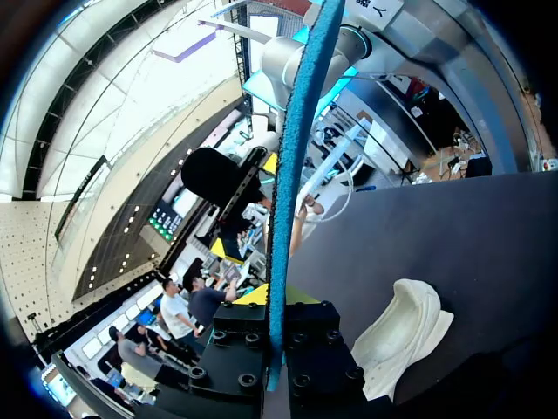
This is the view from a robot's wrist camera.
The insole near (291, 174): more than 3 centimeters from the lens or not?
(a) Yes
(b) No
a
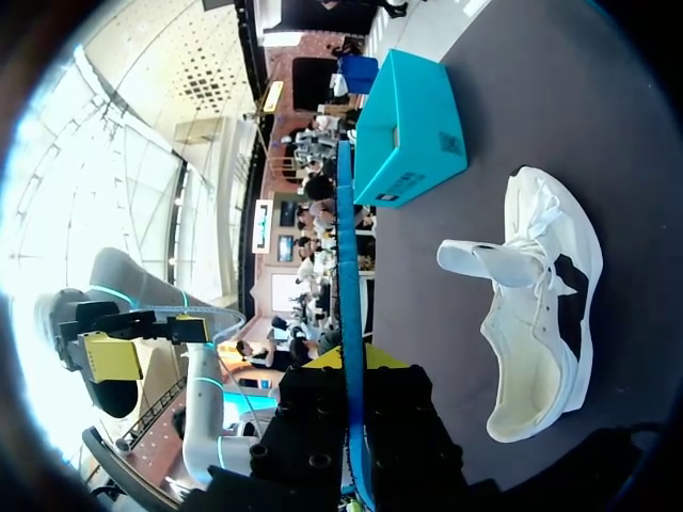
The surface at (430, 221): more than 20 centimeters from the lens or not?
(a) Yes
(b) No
a
